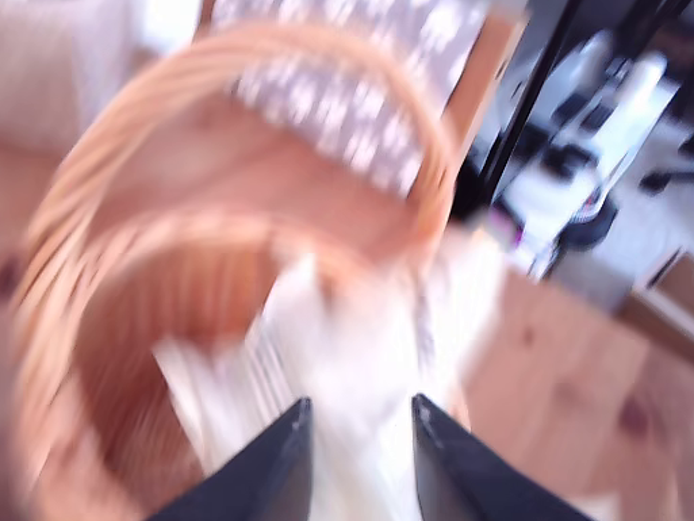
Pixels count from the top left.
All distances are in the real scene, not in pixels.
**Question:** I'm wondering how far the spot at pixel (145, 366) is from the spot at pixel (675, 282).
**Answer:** Roughly 60.3 in.

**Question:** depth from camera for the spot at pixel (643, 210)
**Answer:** I'd say 73.0 in.

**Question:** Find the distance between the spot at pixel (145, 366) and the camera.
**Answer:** 14.2 in.

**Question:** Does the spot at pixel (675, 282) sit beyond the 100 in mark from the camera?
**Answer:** No

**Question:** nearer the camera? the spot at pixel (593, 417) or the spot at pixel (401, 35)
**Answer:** It's the spot at pixel (593, 417).

